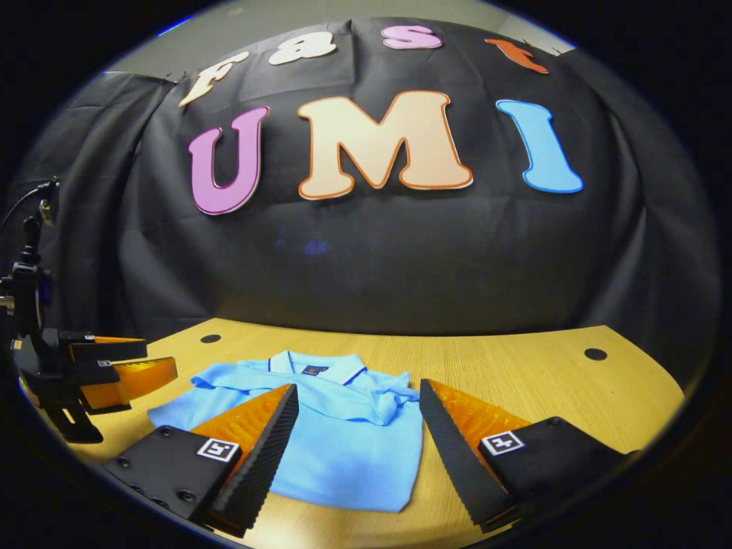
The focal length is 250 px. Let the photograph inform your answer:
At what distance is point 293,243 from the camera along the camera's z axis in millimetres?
511

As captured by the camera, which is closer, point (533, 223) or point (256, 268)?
point (533, 223)

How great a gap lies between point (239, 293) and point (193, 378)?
31.5cm

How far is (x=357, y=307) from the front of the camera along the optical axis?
1.723ft

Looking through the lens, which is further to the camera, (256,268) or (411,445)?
(256,268)

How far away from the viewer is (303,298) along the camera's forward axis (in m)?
0.539

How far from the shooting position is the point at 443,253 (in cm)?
47.4

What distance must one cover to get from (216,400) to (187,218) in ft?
1.754

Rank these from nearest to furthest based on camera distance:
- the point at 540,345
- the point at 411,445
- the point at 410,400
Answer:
the point at 411,445, the point at 410,400, the point at 540,345

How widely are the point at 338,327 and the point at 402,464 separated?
0.398m

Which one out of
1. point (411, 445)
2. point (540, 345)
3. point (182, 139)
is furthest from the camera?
point (182, 139)

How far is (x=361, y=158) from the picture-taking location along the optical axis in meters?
0.460

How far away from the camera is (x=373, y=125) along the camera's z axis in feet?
1.454

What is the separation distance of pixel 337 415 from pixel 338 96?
0.707m

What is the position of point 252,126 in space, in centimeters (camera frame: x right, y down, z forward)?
(-27.0, -41.0, 43.8)

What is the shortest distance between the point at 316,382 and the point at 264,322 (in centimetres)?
30.5

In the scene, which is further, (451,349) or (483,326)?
(483,326)

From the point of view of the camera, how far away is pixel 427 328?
51.2 cm

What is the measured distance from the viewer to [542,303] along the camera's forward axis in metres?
0.457

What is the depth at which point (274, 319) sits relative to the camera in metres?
0.564

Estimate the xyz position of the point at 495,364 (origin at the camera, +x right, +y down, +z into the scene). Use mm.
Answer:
(226, 174, 355)

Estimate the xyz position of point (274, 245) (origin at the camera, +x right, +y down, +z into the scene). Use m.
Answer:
(-0.203, -0.074, 0.517)

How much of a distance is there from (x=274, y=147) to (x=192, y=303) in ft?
1.756
